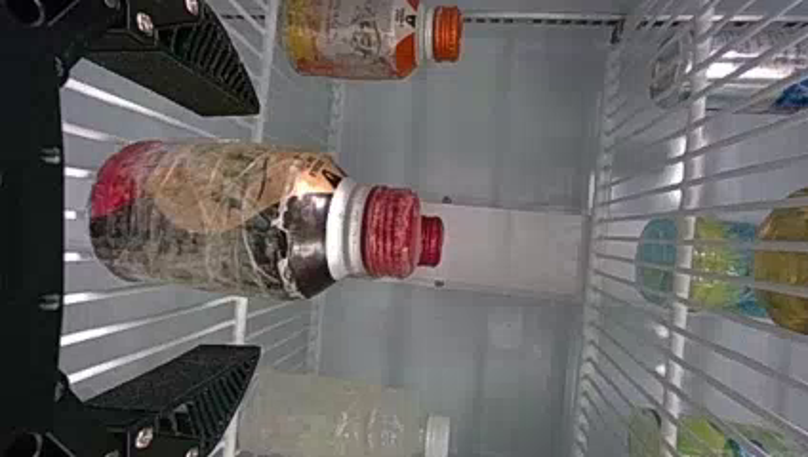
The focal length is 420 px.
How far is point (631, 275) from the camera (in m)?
0.329
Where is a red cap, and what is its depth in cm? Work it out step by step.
Pixel: (397, 244)
Edges: (402, 189), (402, 277)
Apparent size = 277 - 189 = 88 px
Real size ~ 3.5 cm
Distance = focal length * real size / apparent size = 420 * 3.5 / 88 = 16.7 cm
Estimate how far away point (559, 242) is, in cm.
42.0
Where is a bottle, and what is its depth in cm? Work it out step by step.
Pixel: (239, 218)
Edges: (258, 294), (274, 148)
Apparent size = sqrt((274 - 258)**2 + (294 - 148)**2) = 147 px
Real size ~ 5.7 cm
Distance = focal length * real size / apparent size = 420 * 5.7 / 147 = 16.3 cm
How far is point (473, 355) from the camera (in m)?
0.446
